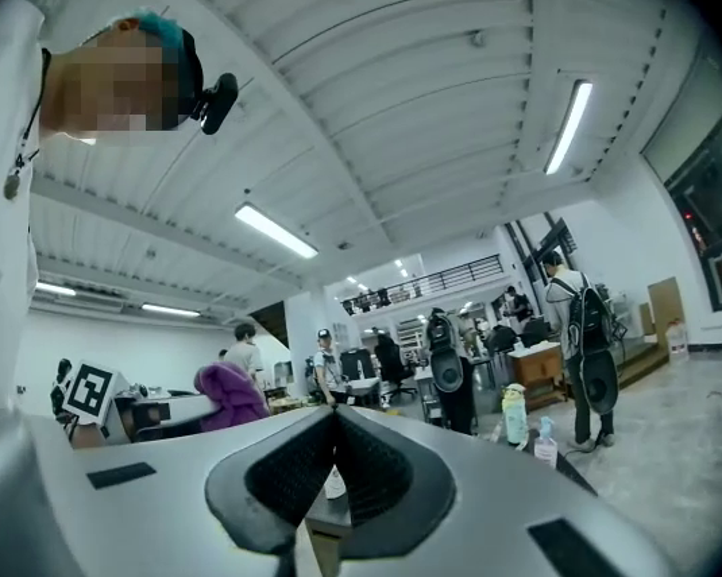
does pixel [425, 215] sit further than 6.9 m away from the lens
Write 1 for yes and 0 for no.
0

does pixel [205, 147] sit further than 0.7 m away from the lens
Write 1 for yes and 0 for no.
1

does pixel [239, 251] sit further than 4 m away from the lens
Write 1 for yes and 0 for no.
0

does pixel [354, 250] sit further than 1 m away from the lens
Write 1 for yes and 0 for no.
1

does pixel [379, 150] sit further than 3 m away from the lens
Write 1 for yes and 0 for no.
0

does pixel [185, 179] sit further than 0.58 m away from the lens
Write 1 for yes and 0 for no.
1

